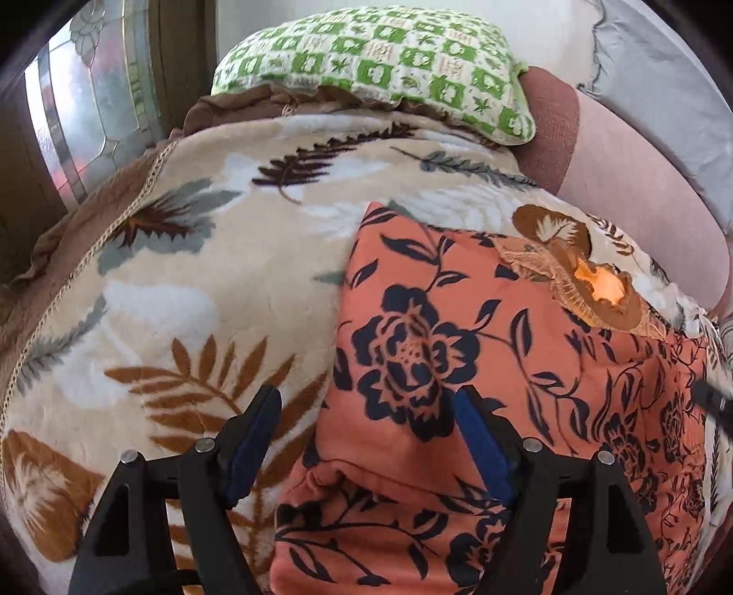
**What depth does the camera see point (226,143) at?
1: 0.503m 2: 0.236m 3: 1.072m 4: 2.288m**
2

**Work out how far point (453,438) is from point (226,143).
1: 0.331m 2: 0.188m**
1

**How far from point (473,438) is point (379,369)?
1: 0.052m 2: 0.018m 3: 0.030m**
1

